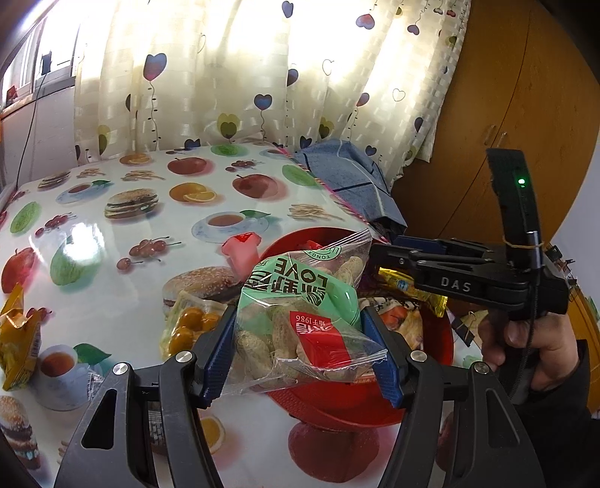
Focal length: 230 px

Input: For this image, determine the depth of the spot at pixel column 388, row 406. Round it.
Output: Roughly 0.17 metres from the viewpoint.
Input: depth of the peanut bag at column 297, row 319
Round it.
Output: Close to 0.09 metres.
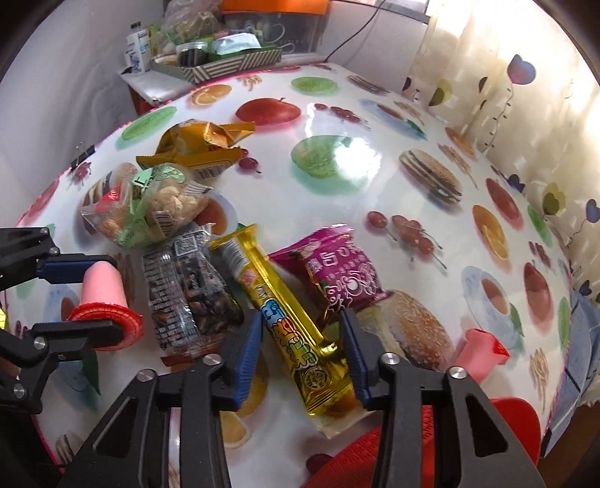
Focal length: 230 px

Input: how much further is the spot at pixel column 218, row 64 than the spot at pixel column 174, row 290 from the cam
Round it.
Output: Roughly 0.19 metres.
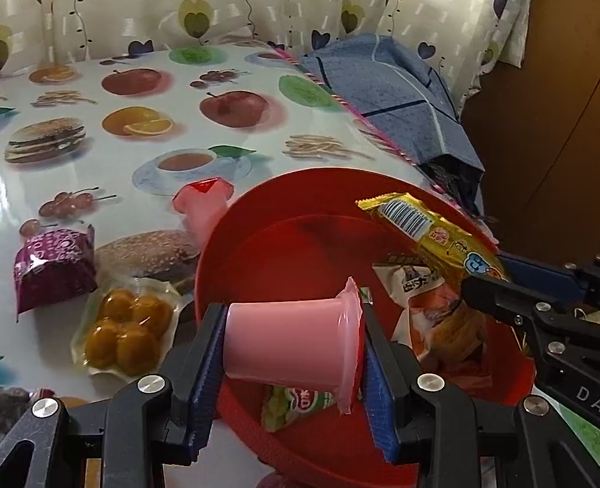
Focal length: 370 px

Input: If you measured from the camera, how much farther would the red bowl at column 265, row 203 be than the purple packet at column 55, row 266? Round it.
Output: Approximately 0.07 metres.
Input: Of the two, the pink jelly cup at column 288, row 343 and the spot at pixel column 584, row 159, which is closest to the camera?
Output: the pink jelly cup at column 288, row 343
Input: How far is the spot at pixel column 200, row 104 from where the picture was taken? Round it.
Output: 0.39 metres or so.
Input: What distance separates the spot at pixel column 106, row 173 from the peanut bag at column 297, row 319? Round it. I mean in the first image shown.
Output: It comes to 0.48 metres.
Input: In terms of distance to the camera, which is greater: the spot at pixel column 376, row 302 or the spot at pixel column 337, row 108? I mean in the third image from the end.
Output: The spot at pixel column 337, row 108 is farther.
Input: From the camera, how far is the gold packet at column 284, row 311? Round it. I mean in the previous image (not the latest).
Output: 0.11 metres, roughly.
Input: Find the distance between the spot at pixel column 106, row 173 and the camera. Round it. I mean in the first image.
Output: Approximately 0.32 metres.
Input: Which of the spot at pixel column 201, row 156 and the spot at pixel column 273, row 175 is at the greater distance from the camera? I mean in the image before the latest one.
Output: Looks like the spot at pixel column 273, row 175.
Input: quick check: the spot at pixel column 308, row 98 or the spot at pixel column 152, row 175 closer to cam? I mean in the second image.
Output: I'd say the spot at pixel column 152, row 175.
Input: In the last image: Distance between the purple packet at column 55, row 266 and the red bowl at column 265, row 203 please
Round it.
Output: ~0.15 metres
